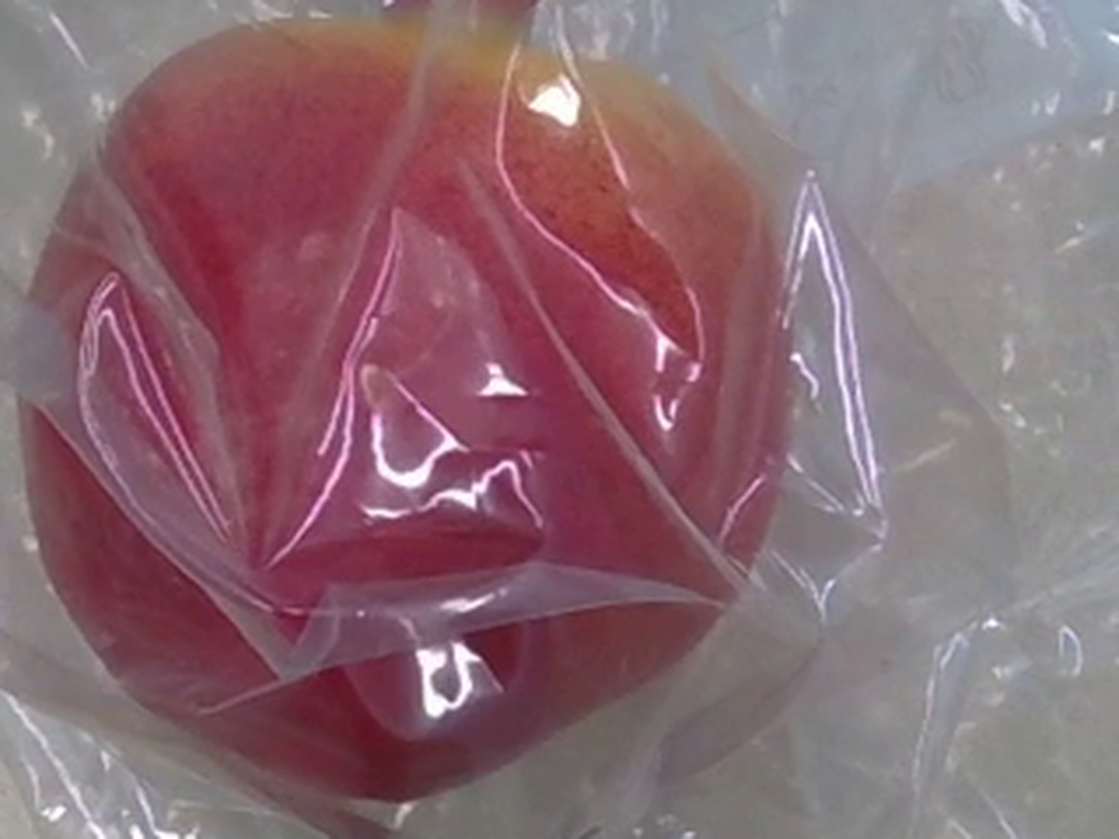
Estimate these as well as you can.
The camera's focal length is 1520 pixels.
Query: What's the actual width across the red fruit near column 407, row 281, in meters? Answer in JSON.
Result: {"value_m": 0.067}
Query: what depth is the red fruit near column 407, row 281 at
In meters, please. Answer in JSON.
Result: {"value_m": 0.116}
